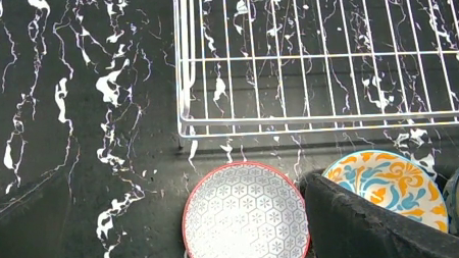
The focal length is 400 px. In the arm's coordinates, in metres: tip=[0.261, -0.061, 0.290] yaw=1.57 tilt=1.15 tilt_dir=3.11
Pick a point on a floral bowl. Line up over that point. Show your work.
Floral bowl: at (383, 177)
Where the gripper would land: (170, 218)
Offset right in the image ≈ 0.211 m
Offset up in the image ≈ 0.039 m
Image right, in the arm's axes = (cos(yaw), sin(yaw)) = (cos(1.57), sin(1.57)) = (0.001, 1.000)
Image up, in the arm's axes = (-sin(yaw), cos(yaw)) = (-1.000, 0.001)
Move = offset right × image right + offset up × image up = 0.211 × (0.001, 1.000) + 0.039 × (-1.000, 0.001) = (-0.039, 0.211) m
Target = tip + move = (0.261, -0.061) + (-0.039, 0.211) = (0.222, 0.150) m
Distance to move = √((-0.039)² + 0.211²) = 0.215 m
Lined up before moving (within 0.02 m)? 0.215 ≥ 0.02, so no
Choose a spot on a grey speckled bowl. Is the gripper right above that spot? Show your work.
Grey speckled bowl: at (244, 221)
Where the gripper would land: (170, 218)
Offset right in the image ≈ 0.073 m
Offset up in the image ≈ -0.004 m
Image right, in the arm's axes = (cos(yaw), sin(yaw)) = (cos(1.57), sin(1.57)) = (0.001, 1.000)
Image up, in the arm's axes = (-sin(yaw), cos(yaw)) = (-1.000, 0.001)
Move = offset right × image right + offset up × image up = 0.073 × (0.001, 1.000) + (-0.004) × (-1.000, 0.001) = (0.004, 0.073) m
Target = tip + move = (0.261, -0.061) + (0.004, 0.073) = (0.265, 0.012) m
Distance to move = √(0.004² + 0.073²) = 0.073 m
Lined up (within 0.02 m)? 0.073 ≥ 0.02, so no
